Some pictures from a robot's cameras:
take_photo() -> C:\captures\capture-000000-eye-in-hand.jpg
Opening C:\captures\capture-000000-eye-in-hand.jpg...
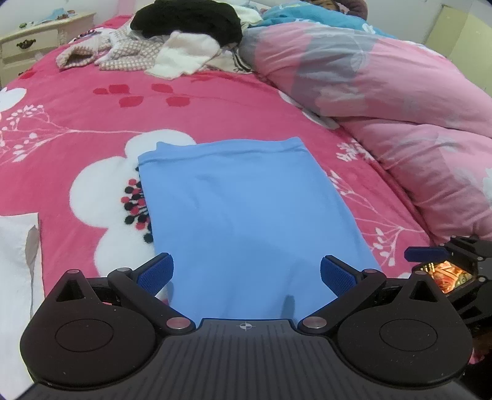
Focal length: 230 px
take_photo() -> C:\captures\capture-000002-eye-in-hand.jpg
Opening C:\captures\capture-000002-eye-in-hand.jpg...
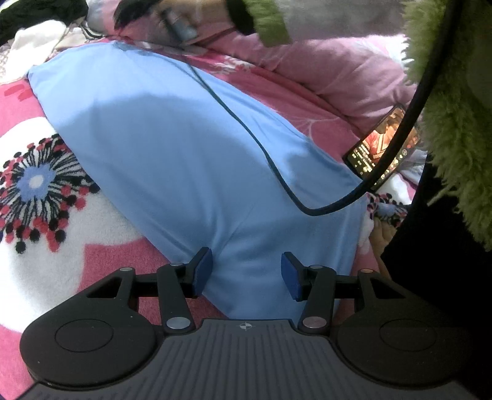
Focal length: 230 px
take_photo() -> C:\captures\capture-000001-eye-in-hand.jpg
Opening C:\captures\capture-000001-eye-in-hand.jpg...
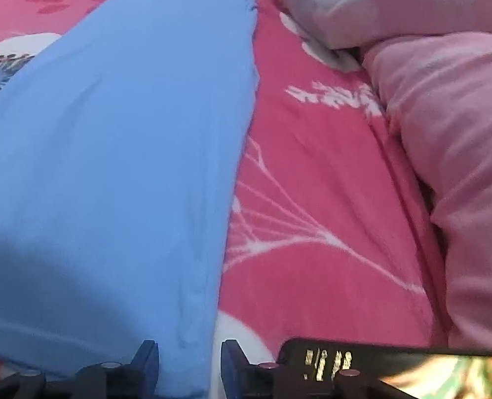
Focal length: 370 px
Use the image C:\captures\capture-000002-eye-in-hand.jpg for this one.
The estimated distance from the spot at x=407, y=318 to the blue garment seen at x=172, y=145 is 22 cm.
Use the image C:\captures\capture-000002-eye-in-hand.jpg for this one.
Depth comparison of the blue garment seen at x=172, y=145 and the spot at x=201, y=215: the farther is the blue garment seen at x=172, y=145.
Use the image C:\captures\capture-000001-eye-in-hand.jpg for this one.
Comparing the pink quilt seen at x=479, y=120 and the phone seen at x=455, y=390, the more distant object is the pink quilt.
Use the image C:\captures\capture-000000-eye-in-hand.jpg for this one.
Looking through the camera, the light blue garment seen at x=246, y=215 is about 25 cm away.
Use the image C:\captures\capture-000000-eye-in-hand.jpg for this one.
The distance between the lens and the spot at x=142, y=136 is 30 cm.
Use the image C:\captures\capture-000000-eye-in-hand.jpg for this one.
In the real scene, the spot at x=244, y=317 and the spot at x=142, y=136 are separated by 27 cm, point to point.
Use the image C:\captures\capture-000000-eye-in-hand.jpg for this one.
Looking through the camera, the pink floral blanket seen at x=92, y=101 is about 32 cm away.
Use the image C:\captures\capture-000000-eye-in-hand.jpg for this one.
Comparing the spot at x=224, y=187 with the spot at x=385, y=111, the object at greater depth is the spot at x=385, y=111.
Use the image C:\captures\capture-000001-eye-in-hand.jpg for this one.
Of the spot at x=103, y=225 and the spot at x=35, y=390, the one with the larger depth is the spot at x=103, y=225.
